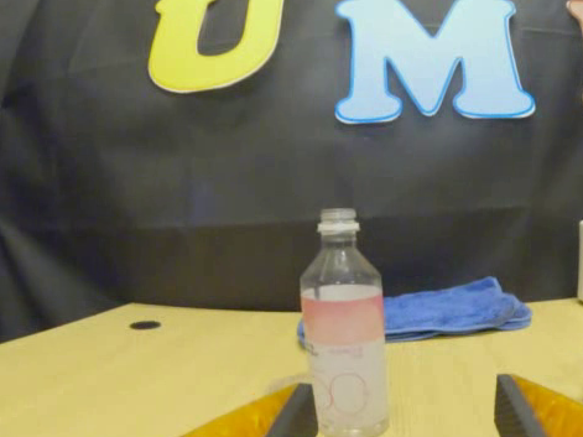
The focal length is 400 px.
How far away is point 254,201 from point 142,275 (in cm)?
25.9

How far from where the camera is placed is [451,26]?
0.561m

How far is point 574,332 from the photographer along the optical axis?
0.373m

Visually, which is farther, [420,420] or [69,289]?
[69,289]

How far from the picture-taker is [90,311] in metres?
0.695

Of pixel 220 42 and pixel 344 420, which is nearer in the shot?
pixel 344 420

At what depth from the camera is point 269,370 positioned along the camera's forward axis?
1.296ft

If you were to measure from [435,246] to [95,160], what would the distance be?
0.629 m

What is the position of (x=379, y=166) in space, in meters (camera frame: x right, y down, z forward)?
(0.132, -0.090, 0.586)

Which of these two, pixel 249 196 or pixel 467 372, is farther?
pixel 249 196

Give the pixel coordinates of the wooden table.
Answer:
[73, 380]

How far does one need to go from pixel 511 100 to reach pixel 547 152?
116mm

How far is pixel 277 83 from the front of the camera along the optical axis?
61.6cm

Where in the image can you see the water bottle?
(344, 332)

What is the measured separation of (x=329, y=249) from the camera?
0.843ft

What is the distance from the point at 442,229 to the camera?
571mm

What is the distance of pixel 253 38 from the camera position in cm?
62.5

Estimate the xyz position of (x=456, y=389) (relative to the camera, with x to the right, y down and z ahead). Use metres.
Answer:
(0.135, 0.172, 0.294)

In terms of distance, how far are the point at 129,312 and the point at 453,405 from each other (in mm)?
557
